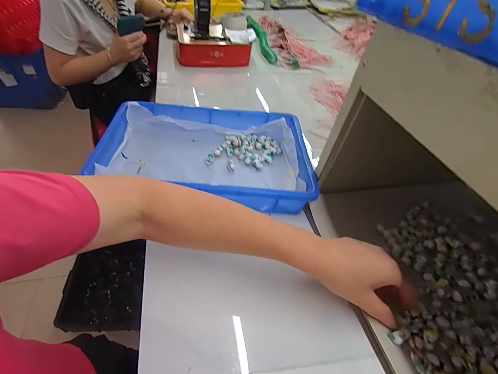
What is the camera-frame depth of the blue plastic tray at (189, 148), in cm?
50.8
